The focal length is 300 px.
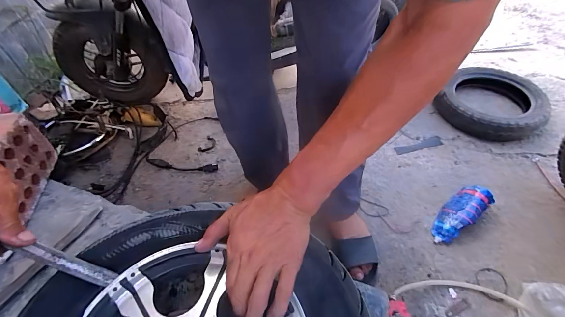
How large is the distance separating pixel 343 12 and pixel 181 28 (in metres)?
0.49

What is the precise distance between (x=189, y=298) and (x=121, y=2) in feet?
3.21

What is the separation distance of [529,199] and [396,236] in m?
0.48

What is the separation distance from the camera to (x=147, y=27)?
3.419 feet

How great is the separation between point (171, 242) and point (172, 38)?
528mm

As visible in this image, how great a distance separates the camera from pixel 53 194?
0.53 metres

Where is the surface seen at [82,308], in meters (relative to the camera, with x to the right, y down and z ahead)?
(-0.225, 0.169, 0.334)

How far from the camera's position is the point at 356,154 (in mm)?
330

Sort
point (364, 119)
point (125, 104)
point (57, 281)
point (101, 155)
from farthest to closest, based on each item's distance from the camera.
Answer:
point (125, 104) → point (101, 155) → point (57, 281) → point (364, 119)

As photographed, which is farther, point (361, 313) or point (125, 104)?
point (125, 104)

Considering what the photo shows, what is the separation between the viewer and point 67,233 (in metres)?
0.47

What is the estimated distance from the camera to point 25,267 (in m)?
0.44

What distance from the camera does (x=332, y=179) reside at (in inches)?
13.51

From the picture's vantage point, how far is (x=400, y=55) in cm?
28.0

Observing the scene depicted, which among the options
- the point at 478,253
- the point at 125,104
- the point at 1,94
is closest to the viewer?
the point at 1,94

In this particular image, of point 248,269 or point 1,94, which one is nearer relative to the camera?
point 248,269

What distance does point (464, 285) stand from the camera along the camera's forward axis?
747 mm

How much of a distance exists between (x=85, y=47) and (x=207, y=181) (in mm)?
706

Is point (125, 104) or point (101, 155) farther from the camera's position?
point (125, 104)

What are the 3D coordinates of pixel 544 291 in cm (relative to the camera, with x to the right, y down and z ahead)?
(60.6, 30.7, 68.7)

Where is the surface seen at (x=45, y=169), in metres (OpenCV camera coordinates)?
(-0.437, 0.020, 0.548)

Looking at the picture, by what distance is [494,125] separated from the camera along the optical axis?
1.01 meters

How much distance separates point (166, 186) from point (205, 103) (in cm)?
42.5
